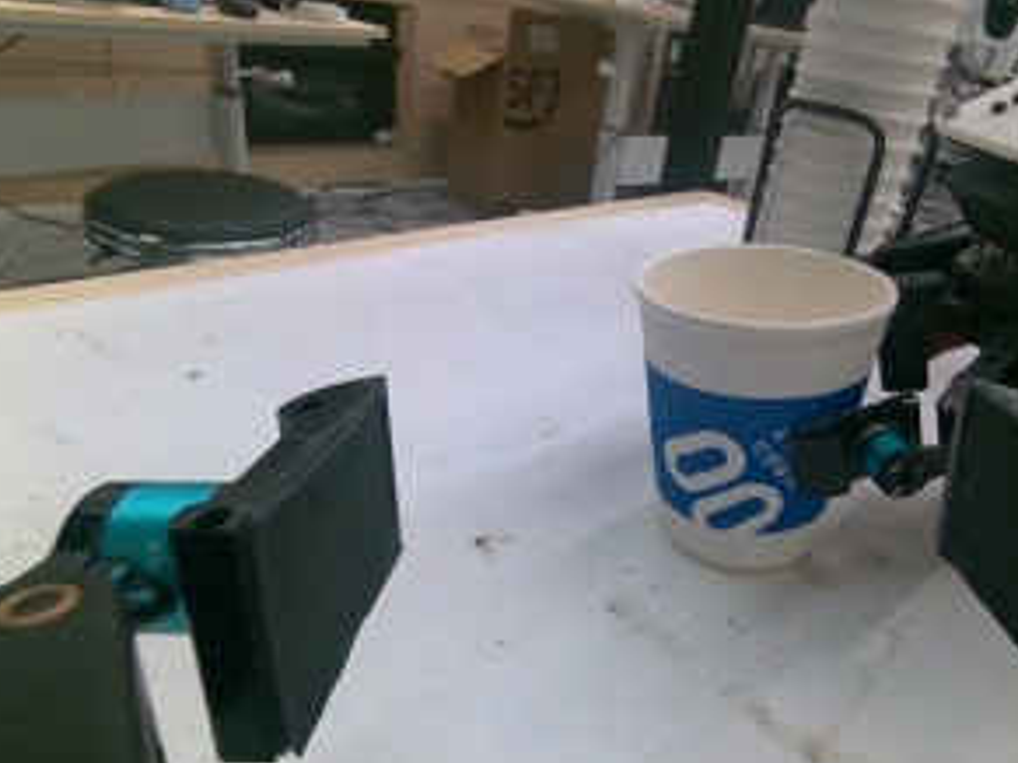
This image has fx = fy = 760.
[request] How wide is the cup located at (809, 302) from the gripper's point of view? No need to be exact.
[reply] 63 millimeters.
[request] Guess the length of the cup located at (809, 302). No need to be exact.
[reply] 113 millimeters.
